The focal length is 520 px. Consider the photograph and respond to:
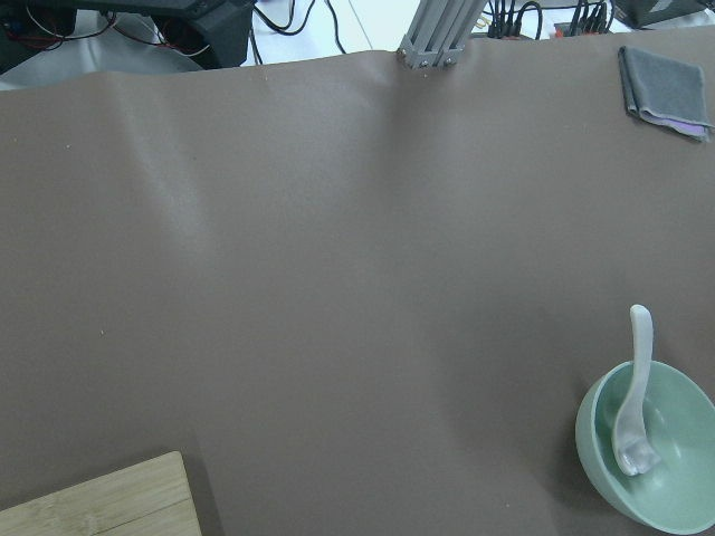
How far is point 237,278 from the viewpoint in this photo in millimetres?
438

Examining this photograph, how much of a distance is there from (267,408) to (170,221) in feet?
0.58

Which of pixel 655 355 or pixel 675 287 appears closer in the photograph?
pixel 655 355

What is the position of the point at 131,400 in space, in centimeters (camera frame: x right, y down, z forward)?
(-16.6, 9.4, 37.9)

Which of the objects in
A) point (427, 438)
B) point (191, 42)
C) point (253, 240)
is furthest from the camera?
point (191, 42)

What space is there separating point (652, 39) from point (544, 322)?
0.51 m

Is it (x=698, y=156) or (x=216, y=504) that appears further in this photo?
(x=698, y=156)

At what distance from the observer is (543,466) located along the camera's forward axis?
0.44 metres

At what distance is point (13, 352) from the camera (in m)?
0.37

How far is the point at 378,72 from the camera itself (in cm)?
57.7

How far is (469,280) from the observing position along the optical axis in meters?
0.50

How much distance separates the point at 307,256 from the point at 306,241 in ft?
0.05

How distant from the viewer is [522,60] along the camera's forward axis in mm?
648

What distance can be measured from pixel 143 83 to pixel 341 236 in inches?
9.39

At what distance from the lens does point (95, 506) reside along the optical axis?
335 mm

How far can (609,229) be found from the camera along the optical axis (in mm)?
570

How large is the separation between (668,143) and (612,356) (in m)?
0.32

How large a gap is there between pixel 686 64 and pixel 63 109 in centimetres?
77.8

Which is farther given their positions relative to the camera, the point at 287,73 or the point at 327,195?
the point at 287,73

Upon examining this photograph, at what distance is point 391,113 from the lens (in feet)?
1.83

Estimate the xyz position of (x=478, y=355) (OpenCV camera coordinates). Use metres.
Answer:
(0.108, 0.076, 0.466)

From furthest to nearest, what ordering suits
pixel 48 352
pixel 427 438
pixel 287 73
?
pixel 287 73 → pixel 427 438 → pixel 48 352

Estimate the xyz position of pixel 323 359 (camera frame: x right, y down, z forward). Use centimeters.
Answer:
(-2.9, 7.3, 42.8)
